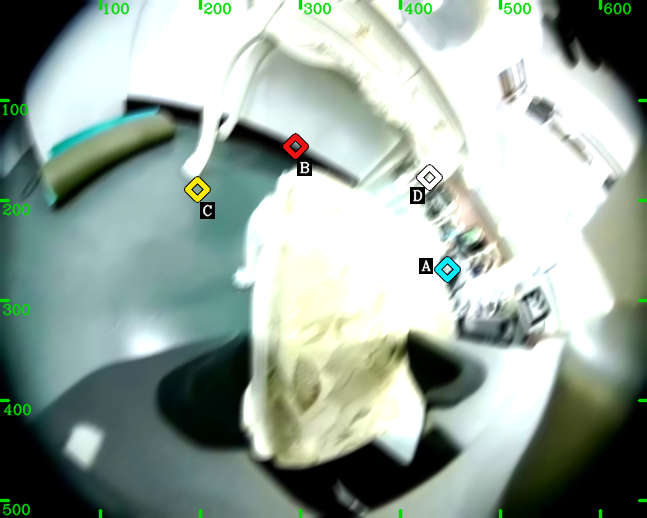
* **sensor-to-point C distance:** 43.0 cm
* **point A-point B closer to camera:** point B
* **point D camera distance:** 59.5 cm
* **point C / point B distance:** 61.6 cm
